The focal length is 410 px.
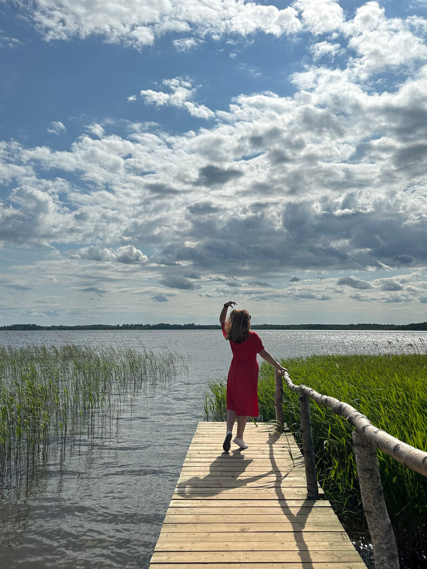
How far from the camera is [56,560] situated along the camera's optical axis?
4806 millimetres

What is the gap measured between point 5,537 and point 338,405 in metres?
4.87

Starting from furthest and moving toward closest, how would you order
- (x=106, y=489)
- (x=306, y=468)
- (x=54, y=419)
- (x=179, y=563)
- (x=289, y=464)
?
(x=54, y=419) → (x=106, y=489) → (x=289, y=464) → (x=306, y=468) → (x=179, y=563)

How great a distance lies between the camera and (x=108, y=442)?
9.76 metres

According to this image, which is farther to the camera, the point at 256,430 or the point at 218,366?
the point at 218,366

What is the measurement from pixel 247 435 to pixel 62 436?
17.5ft

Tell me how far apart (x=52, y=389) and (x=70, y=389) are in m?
3.77

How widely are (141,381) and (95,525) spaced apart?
1426 cm

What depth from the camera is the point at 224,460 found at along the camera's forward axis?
5.60m

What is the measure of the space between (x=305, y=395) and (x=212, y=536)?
1731 millimetres

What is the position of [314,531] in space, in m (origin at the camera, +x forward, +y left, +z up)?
(3.45, -0.86, -2.12)

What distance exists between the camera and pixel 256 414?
592 cm

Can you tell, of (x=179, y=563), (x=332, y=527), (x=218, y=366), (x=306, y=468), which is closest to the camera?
(x=179, y=563)

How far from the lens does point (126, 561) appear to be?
15.8 feet

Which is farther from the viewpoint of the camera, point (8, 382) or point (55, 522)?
point (8, 382)

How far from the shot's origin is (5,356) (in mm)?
21385

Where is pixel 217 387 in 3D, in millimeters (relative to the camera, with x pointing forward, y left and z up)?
(12576, -121, -3192)

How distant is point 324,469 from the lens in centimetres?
575

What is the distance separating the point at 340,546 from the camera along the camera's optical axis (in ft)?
10.5

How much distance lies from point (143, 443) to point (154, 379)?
10.7m

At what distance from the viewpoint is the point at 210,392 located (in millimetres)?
17342

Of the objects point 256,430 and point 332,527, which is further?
point 256,430

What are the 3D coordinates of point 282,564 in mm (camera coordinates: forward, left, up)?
(2936, -499, -2044)
